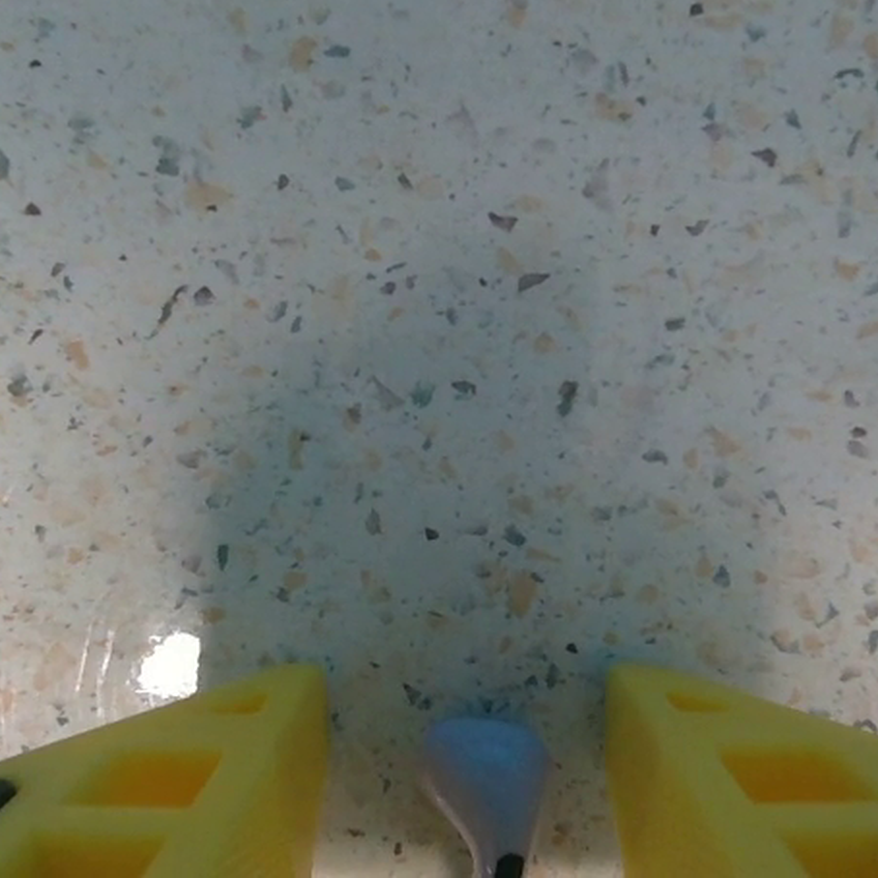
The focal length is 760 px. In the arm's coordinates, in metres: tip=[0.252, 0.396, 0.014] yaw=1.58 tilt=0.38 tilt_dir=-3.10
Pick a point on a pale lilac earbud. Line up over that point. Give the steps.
Pale lilac earbud: pixel (488, 768)
Spot straight below the gripper: (464, 702)
Error right in the image: about 0.003 m
Error up in the image: about -0.005 m
Image right, in the arm's axes = (cos(yaw), sin(yaw)) = (cos(1.58), sin(1.58)) = (-0.009, 1.000)
Image up, in the arm's axes = (-sin(yaw), cos(yaw)) = (-1.000, -0.009)
Move = error right * image right + error up * image up = 0.003 * (-0.009, 1.000) + (-0.005) * (-1.000, -0.009) = (0.005, 0.003) m
New position = tip + move = (0.252, 0.396) + (0.005, 0.003) = (0.257, 0.399) m
Length of the move = sqrt(0.005^2 + 0.003^2) = 0.006 m
Lined up already (within 0.02 m)? 0.006 < 0.02, so yes
